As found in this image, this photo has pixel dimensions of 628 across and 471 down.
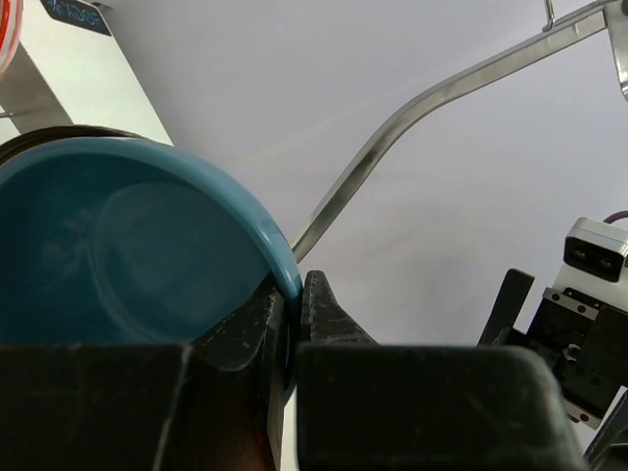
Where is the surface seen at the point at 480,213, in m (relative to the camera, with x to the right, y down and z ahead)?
(0.240, -0.031, 0.585)

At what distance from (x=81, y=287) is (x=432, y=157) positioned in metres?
0.490

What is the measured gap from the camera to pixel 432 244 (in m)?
0.601

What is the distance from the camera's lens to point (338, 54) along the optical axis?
0.522 meters

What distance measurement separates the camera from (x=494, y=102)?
1.761ft

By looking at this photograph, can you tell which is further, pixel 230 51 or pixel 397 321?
pixel 397 321

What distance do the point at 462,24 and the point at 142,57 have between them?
0.412 meters

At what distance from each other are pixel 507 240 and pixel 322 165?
0.293m

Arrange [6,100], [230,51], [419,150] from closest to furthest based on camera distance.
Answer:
[6,100], [230,51], [419,150]

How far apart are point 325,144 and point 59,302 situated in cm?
44.0

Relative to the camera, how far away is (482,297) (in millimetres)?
626

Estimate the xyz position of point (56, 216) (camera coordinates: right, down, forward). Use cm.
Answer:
(-9.5, -0.7, 15.0)

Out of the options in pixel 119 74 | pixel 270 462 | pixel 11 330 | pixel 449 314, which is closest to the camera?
pixel 270 462

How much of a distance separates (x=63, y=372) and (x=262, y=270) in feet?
0.401

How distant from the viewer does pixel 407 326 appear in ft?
2.115

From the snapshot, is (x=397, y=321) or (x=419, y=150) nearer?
(x=419, y=150)

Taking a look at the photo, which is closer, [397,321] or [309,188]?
[309,188]

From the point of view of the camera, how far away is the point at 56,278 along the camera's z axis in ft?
0.521

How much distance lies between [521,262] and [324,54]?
41.1 centimetres

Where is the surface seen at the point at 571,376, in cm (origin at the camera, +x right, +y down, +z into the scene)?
(20.8, 11.4, 32.6)

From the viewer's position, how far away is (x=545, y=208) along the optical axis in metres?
0.578

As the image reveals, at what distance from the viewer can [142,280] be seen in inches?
6.61

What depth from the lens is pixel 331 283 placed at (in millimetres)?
621
